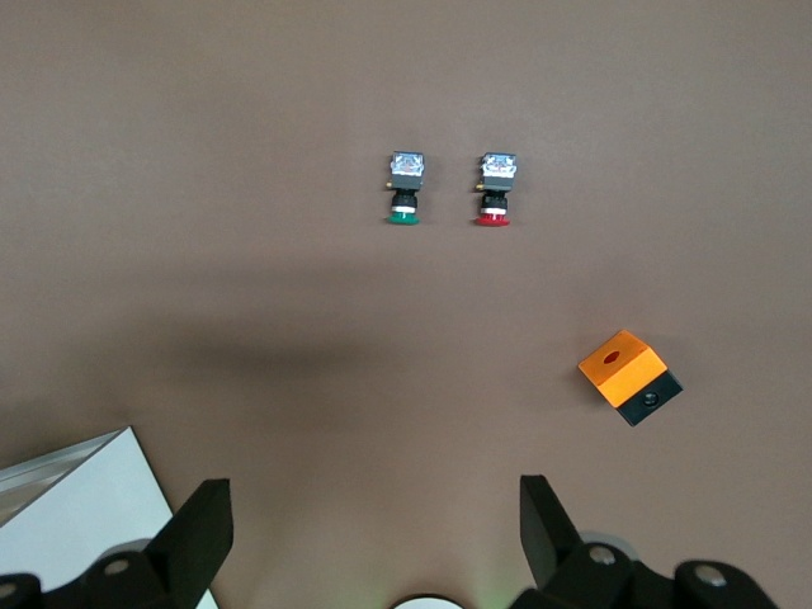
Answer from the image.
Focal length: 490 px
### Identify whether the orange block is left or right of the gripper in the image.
right

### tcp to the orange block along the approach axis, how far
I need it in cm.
36.9

